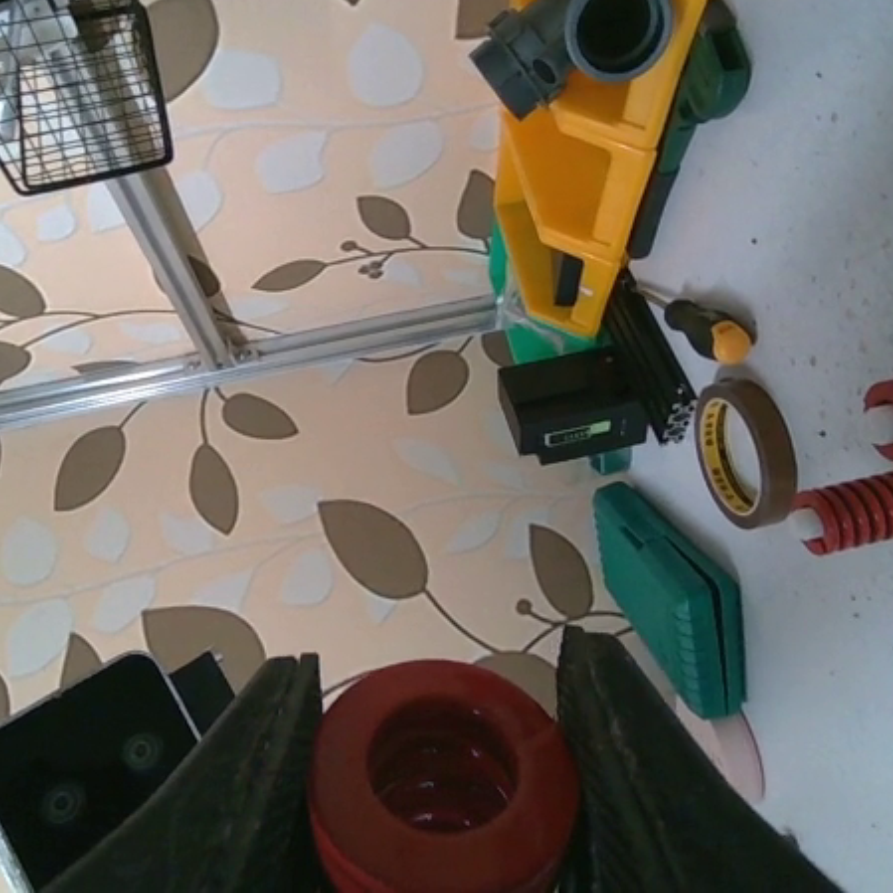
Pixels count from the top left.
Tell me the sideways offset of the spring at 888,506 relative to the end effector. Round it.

Should be 0.20 m right.

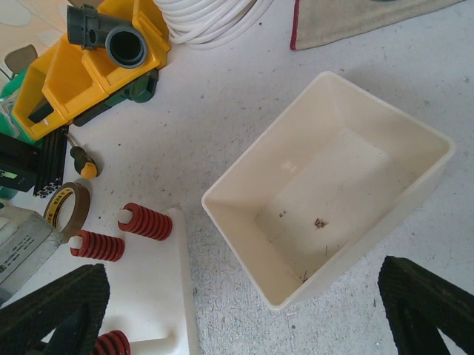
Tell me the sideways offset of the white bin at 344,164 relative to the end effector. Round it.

Should be 0.09 m right.

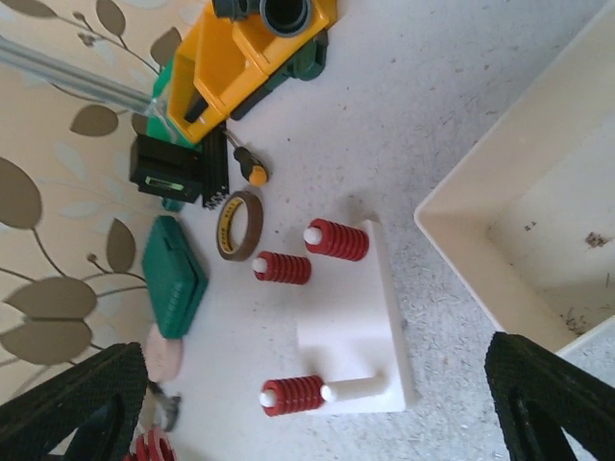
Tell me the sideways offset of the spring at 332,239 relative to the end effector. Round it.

Should be 0.02 m right.

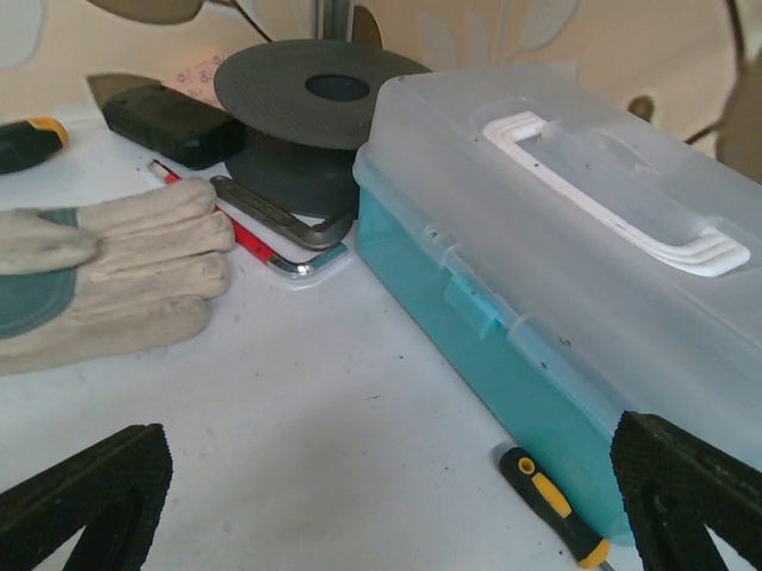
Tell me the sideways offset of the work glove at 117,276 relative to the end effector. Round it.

Should be 0.17 m left.

